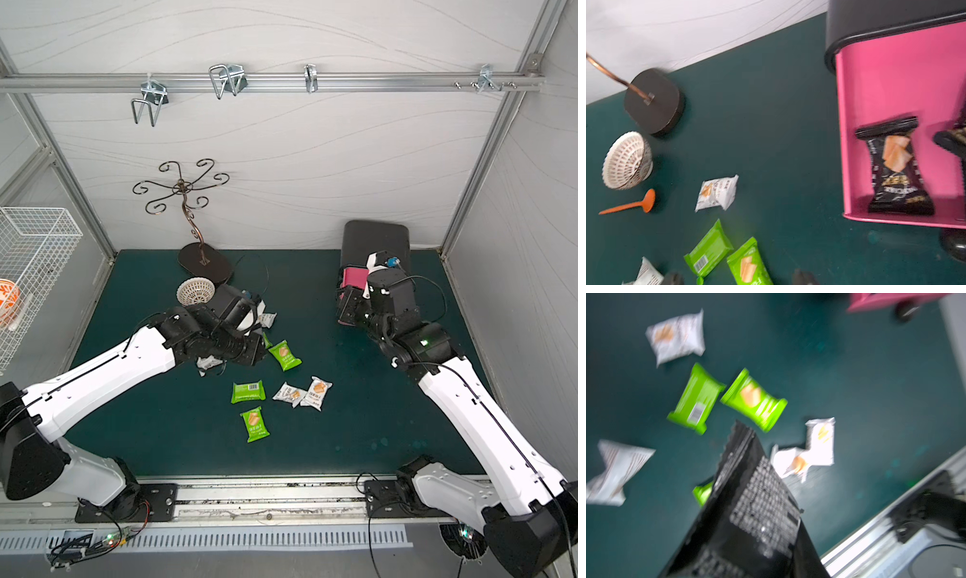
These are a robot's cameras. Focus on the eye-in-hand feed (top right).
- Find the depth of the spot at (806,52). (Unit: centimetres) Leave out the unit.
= 52.8
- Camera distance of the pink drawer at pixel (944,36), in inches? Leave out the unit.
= 11.0
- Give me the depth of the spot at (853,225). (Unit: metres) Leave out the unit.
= 0.380
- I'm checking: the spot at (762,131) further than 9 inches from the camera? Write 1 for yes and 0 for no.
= 1
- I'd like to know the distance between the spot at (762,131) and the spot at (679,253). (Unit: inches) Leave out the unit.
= 9.5
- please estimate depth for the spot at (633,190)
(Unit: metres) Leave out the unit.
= 0.538
